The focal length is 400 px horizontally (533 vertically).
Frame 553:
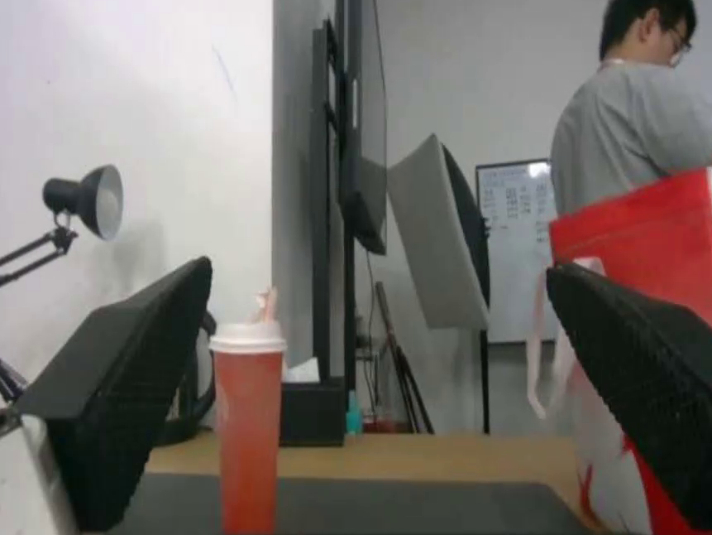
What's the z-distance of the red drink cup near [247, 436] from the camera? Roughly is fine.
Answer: 42 cm
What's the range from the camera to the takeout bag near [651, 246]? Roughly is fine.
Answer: 35 cm
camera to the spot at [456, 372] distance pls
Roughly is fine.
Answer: 329 cm
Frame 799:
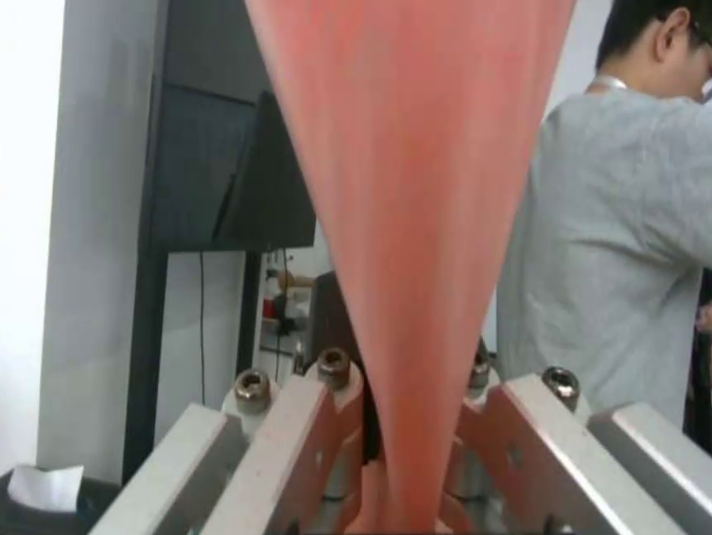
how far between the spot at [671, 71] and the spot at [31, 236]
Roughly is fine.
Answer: 113 cm
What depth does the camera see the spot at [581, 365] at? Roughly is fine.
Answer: 69 cm
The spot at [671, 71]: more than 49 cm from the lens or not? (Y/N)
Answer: Y
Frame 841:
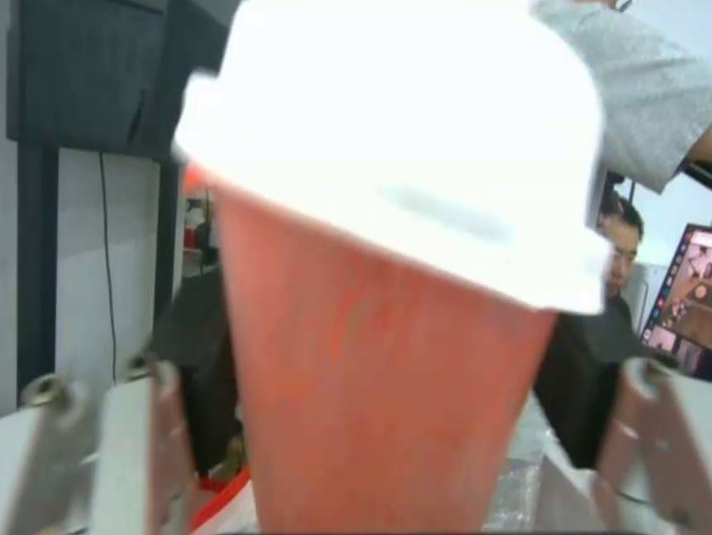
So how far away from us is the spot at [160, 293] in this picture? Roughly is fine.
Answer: 117 cm
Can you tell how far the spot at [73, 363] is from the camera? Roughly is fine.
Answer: 88 cm
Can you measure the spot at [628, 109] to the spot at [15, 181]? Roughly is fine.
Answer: 98 cm
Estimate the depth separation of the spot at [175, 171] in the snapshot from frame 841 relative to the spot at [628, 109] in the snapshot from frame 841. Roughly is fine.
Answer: 56 cm
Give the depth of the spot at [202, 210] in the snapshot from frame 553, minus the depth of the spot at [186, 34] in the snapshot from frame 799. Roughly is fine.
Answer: 42 cm
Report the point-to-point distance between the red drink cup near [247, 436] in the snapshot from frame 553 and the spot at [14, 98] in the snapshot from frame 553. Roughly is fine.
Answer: 116 cm
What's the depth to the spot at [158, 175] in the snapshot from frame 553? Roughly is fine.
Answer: 101 cm
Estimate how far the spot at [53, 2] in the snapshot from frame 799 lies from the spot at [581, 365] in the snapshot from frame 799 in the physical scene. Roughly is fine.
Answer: 97 cm
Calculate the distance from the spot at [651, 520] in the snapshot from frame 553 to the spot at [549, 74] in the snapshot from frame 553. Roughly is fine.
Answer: 312 cm
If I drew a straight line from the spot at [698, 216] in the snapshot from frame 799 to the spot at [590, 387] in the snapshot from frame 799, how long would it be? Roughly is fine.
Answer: 25 cm
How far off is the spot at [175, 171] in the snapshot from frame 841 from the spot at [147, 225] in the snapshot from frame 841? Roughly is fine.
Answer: 14 cm
